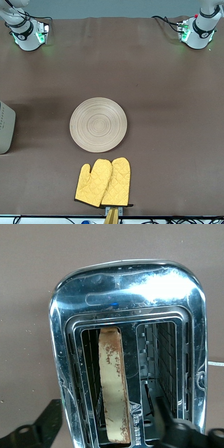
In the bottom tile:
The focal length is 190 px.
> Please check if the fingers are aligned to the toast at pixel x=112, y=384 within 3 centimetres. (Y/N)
Y
